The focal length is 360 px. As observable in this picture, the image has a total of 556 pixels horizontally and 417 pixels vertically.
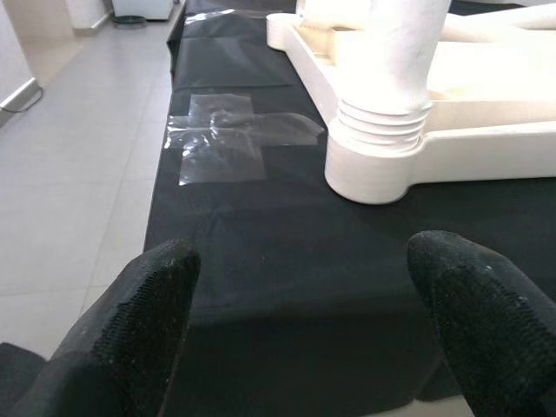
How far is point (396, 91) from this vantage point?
188 millimetres

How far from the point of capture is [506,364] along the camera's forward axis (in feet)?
0.203

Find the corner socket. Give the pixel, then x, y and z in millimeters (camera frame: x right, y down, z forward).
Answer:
[373, 169], at (55, -24, 206)

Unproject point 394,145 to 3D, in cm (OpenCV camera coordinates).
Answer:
(6.4, -3.7, 19.8)

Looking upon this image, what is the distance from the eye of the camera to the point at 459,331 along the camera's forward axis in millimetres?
76

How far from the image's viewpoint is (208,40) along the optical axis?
0.514 meters

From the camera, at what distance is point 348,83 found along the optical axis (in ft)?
0.670

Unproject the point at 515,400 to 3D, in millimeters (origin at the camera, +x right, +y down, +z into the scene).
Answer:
(41, 33, 61)

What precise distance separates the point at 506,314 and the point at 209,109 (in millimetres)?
310

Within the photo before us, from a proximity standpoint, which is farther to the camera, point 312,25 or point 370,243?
point 312,25

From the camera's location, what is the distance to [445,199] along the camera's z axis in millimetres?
230

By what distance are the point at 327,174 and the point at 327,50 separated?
0.825 feet

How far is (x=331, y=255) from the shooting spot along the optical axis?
193 mm

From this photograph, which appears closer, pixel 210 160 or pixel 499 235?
pixel 499 235

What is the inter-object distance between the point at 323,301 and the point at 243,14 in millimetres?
646

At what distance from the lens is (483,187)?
24.2cm

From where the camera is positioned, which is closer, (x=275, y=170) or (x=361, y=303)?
(x=361, y=303)

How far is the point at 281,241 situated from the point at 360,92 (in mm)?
95
